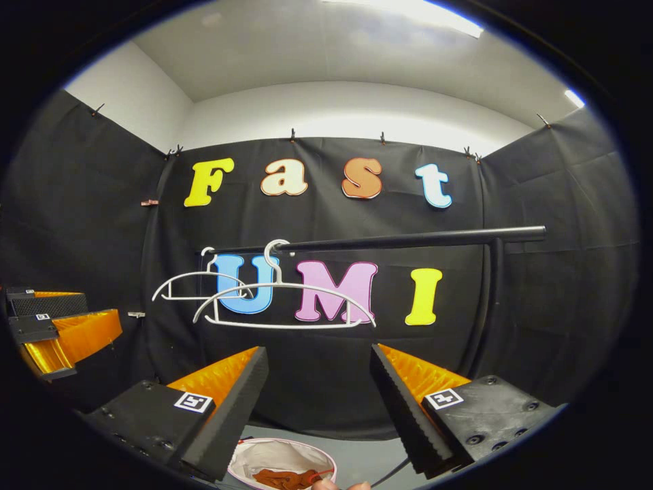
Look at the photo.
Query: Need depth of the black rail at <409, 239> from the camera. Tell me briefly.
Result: Somewhere near 0.237 meters.
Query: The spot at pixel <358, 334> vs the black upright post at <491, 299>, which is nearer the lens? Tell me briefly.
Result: It's the black upright post at <491, 299>.
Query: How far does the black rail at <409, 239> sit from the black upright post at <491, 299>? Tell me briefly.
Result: It comes to 0.124 meters.
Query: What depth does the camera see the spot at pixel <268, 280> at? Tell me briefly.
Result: About 0.922 meters from the camera.
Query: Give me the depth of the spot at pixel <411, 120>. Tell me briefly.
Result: That's 1.285 meters.
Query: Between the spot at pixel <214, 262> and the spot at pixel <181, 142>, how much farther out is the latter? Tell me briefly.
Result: Something like 0.306 meters.
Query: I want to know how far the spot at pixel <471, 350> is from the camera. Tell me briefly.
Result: 0.811 meters from the camera.
